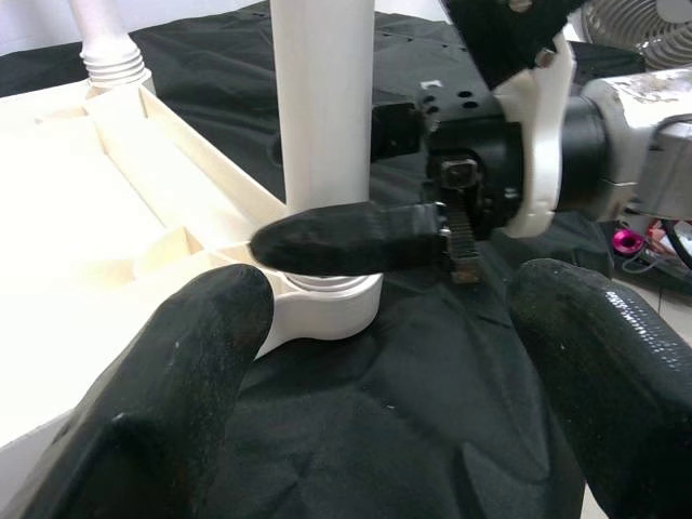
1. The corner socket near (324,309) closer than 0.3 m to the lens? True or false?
true
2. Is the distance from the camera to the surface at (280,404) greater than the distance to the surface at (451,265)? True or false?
true
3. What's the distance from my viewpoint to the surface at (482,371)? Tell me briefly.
I'd estimate 0.204 m.
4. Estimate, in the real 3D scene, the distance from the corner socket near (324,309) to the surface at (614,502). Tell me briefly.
It's about 0.142 m.
